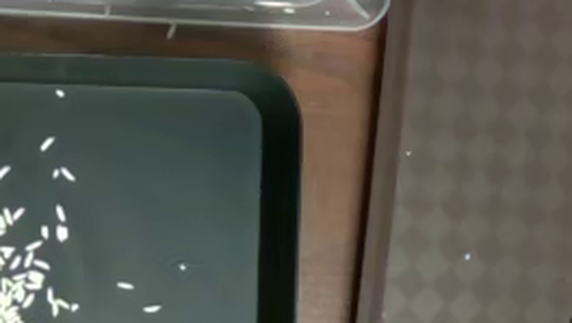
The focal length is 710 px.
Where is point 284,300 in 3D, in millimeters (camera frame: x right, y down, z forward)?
(-1, 58, 303)

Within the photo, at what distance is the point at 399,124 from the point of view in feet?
1.024

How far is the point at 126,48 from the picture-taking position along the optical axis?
29.3 centimetres

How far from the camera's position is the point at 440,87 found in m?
0.315

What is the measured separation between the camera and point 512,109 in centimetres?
32.0

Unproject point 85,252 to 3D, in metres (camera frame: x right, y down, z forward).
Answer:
(-0.083, 0.037, 0.293)

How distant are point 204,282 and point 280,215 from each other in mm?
43

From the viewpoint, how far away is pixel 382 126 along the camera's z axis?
1.017 ft

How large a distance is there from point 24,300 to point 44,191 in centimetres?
4.5

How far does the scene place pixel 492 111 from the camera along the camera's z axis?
12.55 inches

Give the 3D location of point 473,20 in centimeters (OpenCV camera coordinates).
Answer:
(8.4, -6.4, 31.6)

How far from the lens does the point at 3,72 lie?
0.934ft

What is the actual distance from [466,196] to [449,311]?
0.168 feet

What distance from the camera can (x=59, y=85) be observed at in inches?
11.36

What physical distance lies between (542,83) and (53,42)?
217mm

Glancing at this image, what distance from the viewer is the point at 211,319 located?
0.303 m

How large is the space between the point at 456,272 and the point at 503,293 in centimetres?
2.5

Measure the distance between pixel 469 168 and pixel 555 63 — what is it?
0.207 ft
